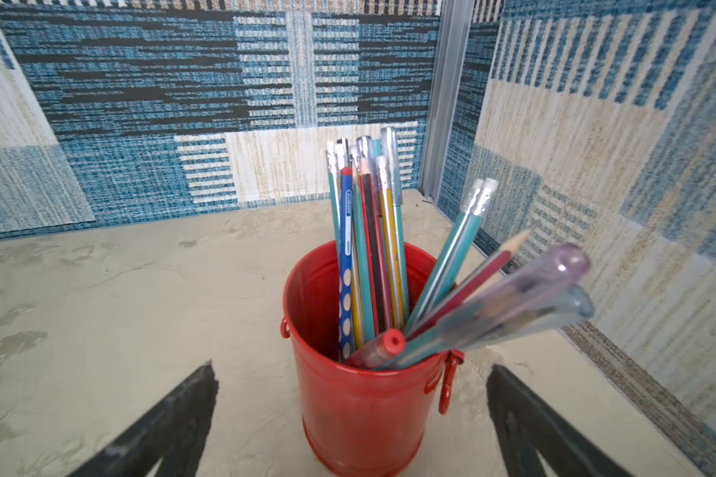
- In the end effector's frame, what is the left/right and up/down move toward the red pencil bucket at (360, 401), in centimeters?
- Right 0.3 centimeters and down 3.9 centimeters
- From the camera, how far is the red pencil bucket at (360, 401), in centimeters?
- About 13.1 centimeters
